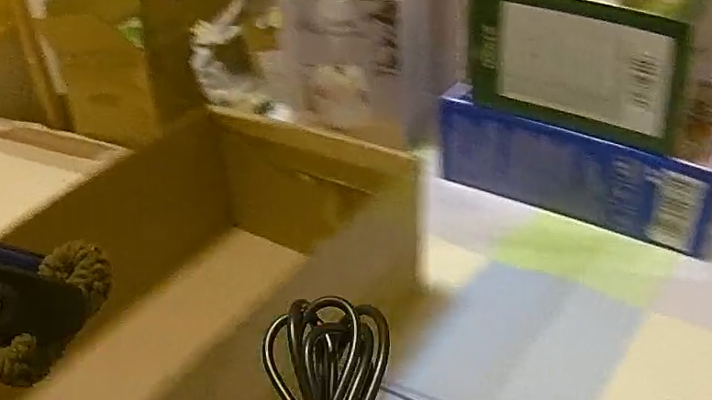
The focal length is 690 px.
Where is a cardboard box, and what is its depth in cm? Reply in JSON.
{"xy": [356, 26], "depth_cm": 65.5}
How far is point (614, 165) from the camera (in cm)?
57.4
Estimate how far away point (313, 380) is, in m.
0.148
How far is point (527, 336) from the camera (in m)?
0.520
